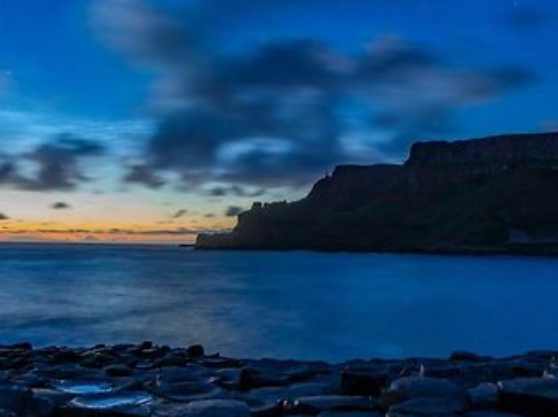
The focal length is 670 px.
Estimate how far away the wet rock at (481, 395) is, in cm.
475.4
